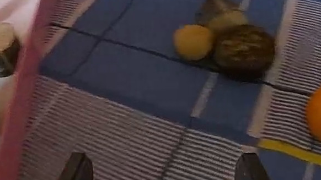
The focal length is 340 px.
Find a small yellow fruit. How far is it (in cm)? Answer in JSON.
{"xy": [194, 42], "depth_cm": 23.2}
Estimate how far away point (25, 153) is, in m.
0.20
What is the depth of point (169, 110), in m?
0.22
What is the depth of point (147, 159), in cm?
19.3
